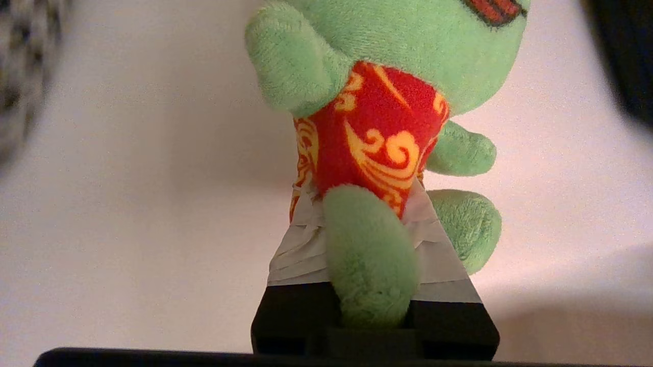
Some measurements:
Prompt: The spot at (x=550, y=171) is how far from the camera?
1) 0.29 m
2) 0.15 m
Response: 1

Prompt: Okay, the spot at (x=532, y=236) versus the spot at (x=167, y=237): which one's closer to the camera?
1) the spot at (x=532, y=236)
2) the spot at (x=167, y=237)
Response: 2

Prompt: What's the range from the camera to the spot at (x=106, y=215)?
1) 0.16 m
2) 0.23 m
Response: 1

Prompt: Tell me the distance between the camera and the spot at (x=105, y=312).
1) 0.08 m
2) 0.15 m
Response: 2

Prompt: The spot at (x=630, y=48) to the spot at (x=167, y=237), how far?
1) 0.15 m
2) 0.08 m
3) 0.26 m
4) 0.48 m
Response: 4

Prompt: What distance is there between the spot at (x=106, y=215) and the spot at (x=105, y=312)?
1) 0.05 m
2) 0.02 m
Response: 1

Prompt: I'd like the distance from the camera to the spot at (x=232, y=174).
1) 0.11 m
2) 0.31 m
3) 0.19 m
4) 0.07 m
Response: 3

